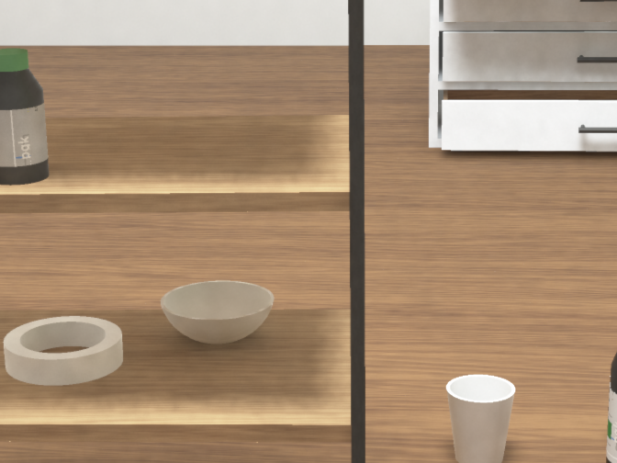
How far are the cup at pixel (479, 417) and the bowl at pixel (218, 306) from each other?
32 centimeters
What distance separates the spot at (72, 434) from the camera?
116 centimeters
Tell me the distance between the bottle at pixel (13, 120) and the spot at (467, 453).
66 centimeters
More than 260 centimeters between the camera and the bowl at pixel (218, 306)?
no
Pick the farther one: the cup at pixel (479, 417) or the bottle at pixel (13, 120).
the cup
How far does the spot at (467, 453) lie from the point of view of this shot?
153 centimeters
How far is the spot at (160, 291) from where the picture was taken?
207 centimeters
